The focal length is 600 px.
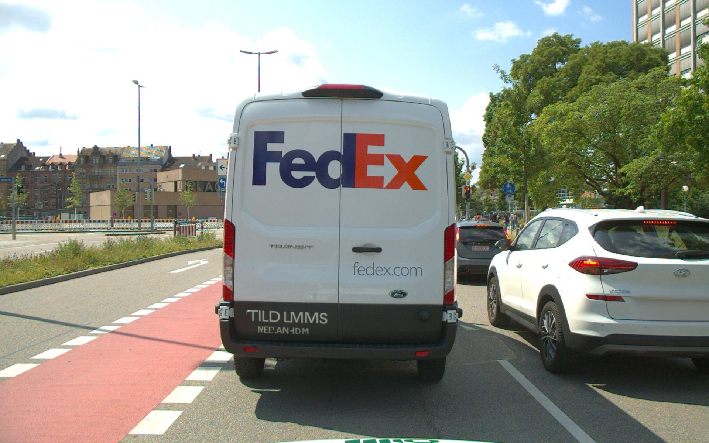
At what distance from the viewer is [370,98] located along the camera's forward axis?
15.9ft

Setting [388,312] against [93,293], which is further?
[93,293]

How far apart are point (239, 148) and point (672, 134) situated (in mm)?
16846

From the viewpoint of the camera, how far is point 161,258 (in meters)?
19.8

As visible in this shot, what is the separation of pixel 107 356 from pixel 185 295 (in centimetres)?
500

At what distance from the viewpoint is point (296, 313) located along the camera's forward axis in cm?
470

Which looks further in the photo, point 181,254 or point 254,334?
point 181,254

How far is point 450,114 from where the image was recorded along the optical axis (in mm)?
4901

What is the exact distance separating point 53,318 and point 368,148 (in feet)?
20.9

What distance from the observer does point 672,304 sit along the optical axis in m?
5.39

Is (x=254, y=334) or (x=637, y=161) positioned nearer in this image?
(x=254, y=334)

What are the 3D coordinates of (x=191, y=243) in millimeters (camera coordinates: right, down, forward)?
(-7533, 1086, 26571)

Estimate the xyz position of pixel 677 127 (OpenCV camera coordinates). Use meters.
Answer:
(9.47, -2.58, 17.78)

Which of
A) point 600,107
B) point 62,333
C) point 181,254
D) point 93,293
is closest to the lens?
point 62,333

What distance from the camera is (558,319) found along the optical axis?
6.09 metres

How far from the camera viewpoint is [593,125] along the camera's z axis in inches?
1331

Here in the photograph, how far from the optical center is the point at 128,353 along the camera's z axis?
6.79 m

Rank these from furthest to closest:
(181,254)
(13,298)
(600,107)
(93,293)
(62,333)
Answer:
1. (600,107)
2. (181,254)
3. (93,293)
4. (13,298)
5. (62,333)

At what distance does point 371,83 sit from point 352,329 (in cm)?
184

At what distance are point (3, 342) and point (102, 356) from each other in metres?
1.69

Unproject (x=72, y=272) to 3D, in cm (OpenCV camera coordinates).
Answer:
(-677, 123, 1401)

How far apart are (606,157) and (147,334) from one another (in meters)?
32.2

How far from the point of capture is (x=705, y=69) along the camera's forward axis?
59.9 ft
